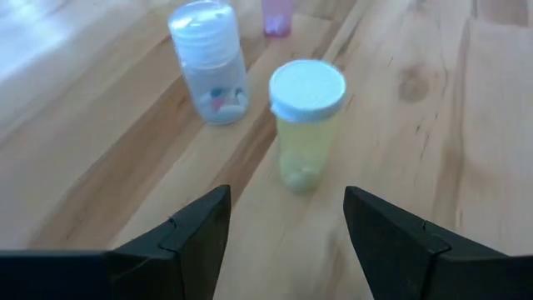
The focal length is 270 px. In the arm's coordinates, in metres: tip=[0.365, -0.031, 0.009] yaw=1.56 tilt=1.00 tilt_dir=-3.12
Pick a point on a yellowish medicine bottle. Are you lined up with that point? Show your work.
Yellowish medicine bottle: pixel (308, 82)
Where the gripper would land, going straight down: (292, 223)
Offset right in the image ≈ 0.006 m
Offset up in the image ≈ 0.023 m
Image right, in the arm's axes = (cos(yaw), sin(yaw)) = (cos(1.56), sin(1.56)) = (0.011, 1.000)
Image up, in the arm's axes = (-sin(yaw), cos(yaw)) = (-1.000, 0.011)
Move = offset right × image right + offset up × image up = 0.006 × (0.011, 1.000) + 0.023 × (-1.000, 0.011) = (-0.023, 0.006) m
Target = tip + move = (0.365, -0.031) + (-0.023, 0.006) = (0.342, -0.025) m
Distance to move = √((-0.023)² + 0.006²) = 0.024 m
Lined up (within 0.02 m)? 0.024 ≥ 0.02, so no
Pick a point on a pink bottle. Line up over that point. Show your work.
Pink bottle: pixel (281, 29)
Where the gripper would land, going straight down: (292, 223)
Offset right in the image ≈ 0.000 m
Offset up in the image ≈ 0.152 m
Image right, in the arm's axes = (cos(yaw), sin(yaw)) = (cos(1.56), sin(1.56)) = (0.011, 1.000)
Image up, in the arm's axes = (-sin(yaw), cos(yaw)) = (-1.000, 0.011)
Move = offset right × image right + offset up × image up = 0.000 × (0.011, 1.000) + 0.152 × (-1.000, 0.011) = (-0.152, 0.002) m
Target = tip + move = (0.365, -0.031) + (-0.152, 0.002) = (0.213, -0.029) m
Distance to move = √((-0.152)² + 0.002²) = 0.152 m
Already lined up (within 0.02 m)? 0.152 ≥ 0.02, so no
